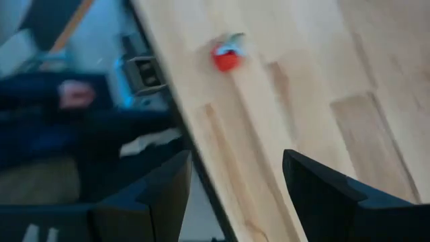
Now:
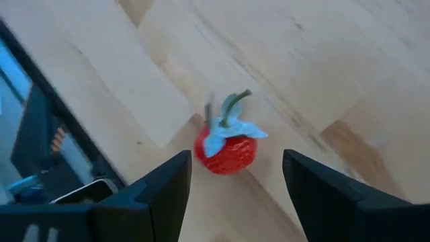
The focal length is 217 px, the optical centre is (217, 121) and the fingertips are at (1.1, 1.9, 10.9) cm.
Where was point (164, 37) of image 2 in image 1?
out of view
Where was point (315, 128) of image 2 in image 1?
[266, 60]
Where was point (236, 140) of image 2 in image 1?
[230, 52]
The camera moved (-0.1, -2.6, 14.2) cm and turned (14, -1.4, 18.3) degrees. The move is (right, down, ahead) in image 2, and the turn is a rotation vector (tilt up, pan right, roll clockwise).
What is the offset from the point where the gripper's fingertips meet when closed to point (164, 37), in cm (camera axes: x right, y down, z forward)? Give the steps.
Same point in image 1: out of view, so can't triangulate
Estimated depth ≈ 14.7 cm
Right of the camera = (x − centre x) × depth ÷ focal length = (164 − 217) × 14.7 ÷ 217 = -3.6 cm
Down from the camera = (y − centre y) × depth ÷ focal length = (37 − 121) × 14.7 ÷ 217 = -5.7 cm
From the fingertips = (right, down, depth) − fingertips = (-3.6, -5.7, 14.7) − (1.1, 1.9, 10.9) = (-4.7, -7.6, 3.8) cm
Would the fingertips close on that exact spot? no
